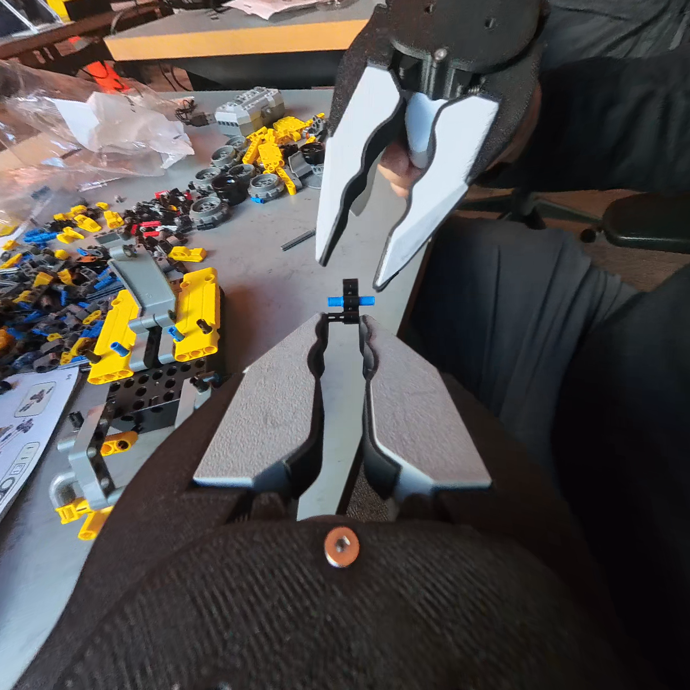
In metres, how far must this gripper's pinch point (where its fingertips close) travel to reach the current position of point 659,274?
1.454

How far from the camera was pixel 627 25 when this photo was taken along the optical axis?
1.870ft

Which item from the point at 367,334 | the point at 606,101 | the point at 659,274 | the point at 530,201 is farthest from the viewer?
the point at 659,274

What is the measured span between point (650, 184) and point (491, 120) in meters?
0.226

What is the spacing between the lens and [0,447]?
0.176 meters

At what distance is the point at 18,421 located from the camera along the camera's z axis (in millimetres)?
185

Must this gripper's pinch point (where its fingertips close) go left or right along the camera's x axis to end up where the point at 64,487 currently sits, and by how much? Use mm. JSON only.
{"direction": "left", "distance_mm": 128}

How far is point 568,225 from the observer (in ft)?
3.962

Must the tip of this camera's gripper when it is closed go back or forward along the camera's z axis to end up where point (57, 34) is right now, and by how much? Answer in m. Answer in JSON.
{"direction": "forward", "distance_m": 1.090}

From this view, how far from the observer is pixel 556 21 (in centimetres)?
63.6

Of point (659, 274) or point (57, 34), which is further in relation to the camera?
point (57, 34)

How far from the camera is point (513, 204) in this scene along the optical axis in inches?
39.20

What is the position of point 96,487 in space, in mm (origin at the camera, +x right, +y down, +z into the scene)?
(-114, 65, 132)

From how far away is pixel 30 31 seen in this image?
4.098ft

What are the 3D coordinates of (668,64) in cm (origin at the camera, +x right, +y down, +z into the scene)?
(23.6, -20.5, 21.1)

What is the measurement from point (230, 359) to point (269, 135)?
1.105ft

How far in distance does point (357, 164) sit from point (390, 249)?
0.048 m

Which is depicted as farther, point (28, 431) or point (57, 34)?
point (57, 34)

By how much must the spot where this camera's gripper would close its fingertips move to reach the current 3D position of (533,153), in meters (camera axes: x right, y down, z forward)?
(0.152, -0.139, 0.081)

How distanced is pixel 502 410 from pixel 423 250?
147 millimetres

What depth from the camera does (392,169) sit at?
195 mm

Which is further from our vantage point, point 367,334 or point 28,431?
point 28,431

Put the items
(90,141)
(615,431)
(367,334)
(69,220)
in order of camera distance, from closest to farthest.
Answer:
(367,334) < (615,431) < (69,220) < (90,141)

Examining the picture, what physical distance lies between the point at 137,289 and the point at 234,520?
176 mm

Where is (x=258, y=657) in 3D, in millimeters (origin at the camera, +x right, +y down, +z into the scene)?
(-12, 42, 39)

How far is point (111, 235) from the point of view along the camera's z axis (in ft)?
0.970

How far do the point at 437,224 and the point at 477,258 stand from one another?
0.185 meters
